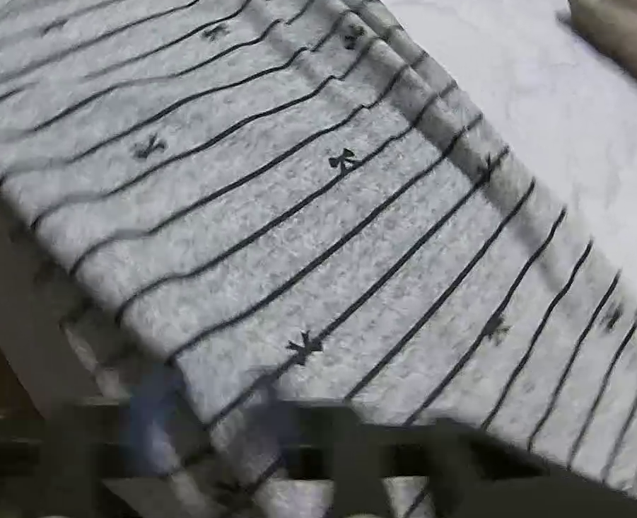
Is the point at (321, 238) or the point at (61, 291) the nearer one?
The point at (61, 291).
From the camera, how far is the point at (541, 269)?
268 mm.
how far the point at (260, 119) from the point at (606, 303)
215 mm.
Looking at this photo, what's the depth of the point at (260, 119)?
262 mm.
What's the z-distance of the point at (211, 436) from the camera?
173 mm.
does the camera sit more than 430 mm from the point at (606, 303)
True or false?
False.
